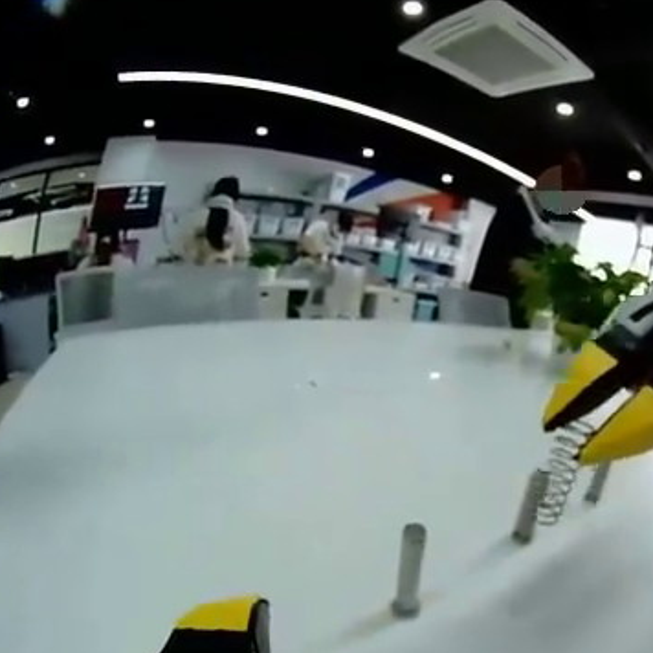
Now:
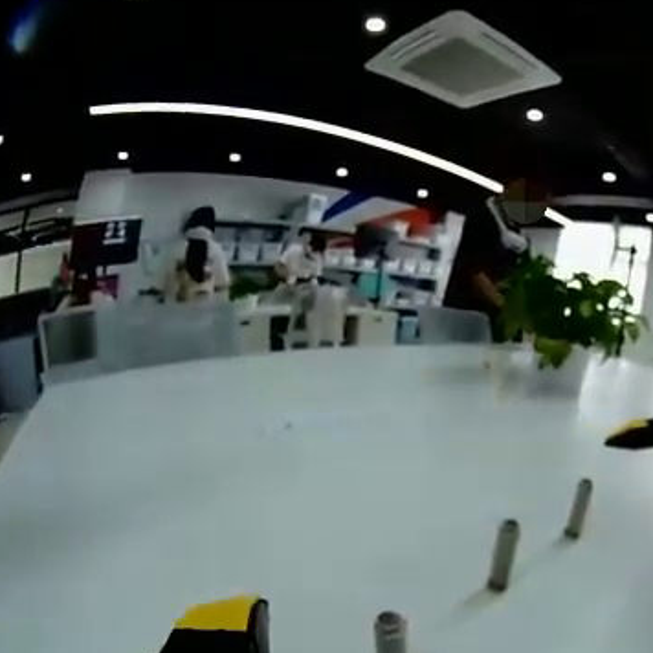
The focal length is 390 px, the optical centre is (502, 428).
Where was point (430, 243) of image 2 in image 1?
[451, 228]
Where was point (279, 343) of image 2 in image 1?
[296, 315]
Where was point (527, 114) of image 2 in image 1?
[557, 108]
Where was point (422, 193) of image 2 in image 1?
[447, 178]
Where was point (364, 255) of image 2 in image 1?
[385, 236]
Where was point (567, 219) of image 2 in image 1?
[590, 214]
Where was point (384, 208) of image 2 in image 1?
[407, 191]
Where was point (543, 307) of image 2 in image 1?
[566, 291]
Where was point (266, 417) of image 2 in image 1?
[288, 375]
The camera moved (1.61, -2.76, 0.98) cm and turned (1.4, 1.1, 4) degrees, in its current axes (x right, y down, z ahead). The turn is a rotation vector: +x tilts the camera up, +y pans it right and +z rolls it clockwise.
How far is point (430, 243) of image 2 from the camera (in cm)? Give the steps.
In image 1: (451, 228)
Lens distortion: too large to triangulate
Depth by eye: about 516.2 cm
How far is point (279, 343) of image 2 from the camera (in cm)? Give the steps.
In image 1: (296, 315)
Lens distortion: too large to triangulate
Depth by eye: about 249.7 cm
